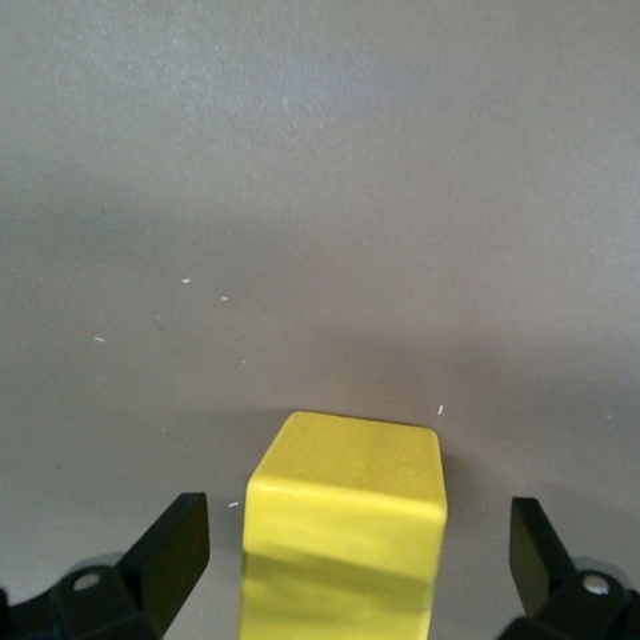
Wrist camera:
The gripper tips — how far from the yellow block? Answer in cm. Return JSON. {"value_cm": 4.6}
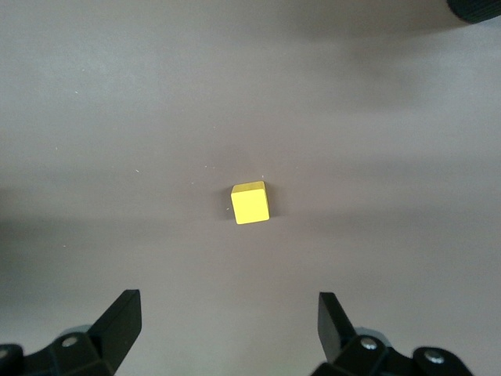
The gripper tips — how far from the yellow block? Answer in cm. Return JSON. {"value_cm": 28.0}
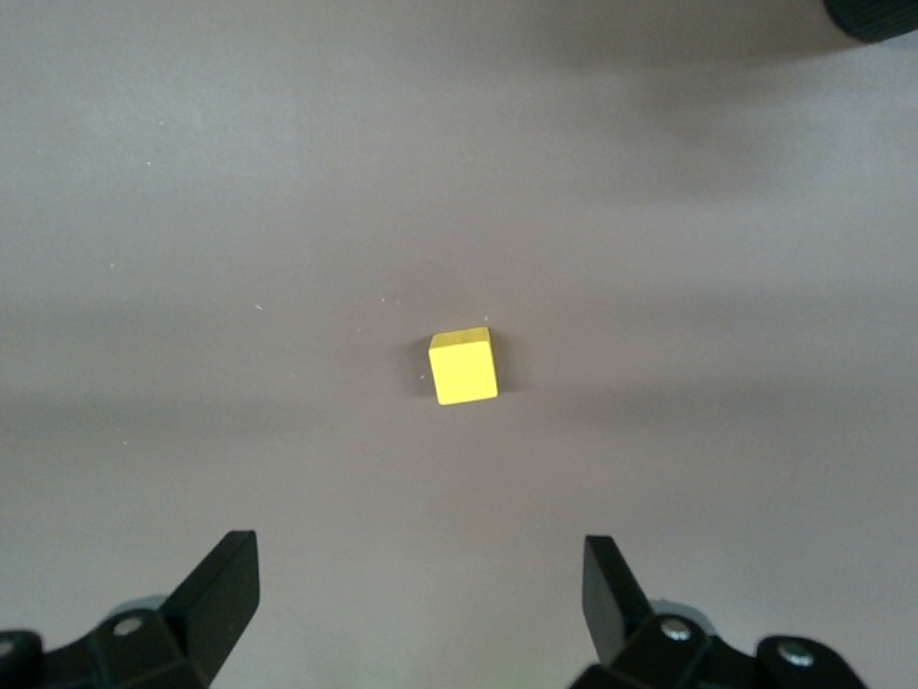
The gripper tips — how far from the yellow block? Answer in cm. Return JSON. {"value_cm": 28.4}
